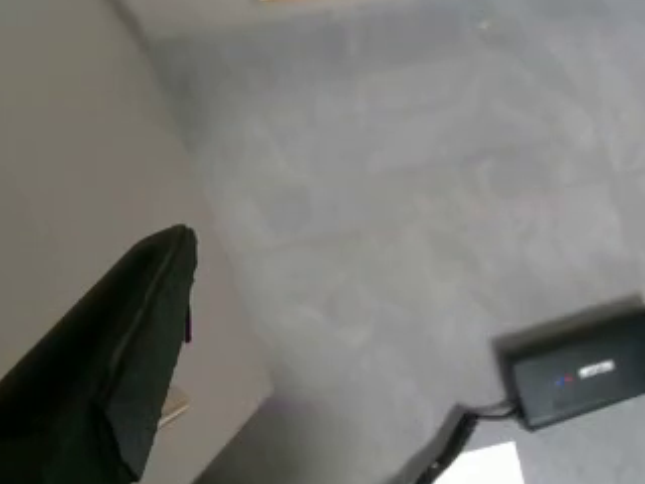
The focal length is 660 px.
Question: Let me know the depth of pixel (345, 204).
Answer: 31.0 inches

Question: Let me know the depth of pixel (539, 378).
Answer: 29.2 inches

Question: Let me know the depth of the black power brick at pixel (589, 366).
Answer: 29.0 inches

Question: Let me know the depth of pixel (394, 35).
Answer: 31.1 inches

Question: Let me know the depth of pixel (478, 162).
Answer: 30.8 inches

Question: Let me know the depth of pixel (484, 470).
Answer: 30.4 inches

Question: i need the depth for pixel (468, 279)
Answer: 30.6 inches

